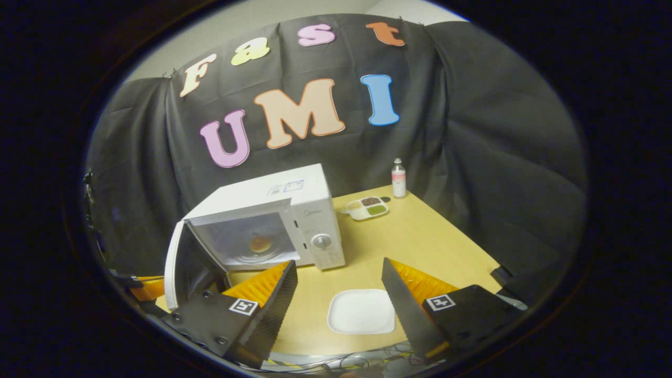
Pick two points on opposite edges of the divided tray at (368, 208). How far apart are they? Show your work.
True span ≈ 16.9 cm
Opposite edges: (346, 213), (386, 203)
Span in the image = √((386 − 346)² + (213 − 203)²) = 41 px
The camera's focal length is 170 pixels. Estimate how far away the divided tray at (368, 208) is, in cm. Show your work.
Depth = focal length × true span ÷ span in the image = 170 × 16.9 ÷ 41 = 70.1 cm
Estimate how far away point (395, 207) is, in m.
0.65
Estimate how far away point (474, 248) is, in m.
0.33
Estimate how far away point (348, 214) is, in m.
0.68
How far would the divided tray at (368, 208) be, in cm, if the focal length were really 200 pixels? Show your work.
Depth = focal length × true span ÷ span in the image = 200 × 16.9 ÷ 41 = 82.4 cm
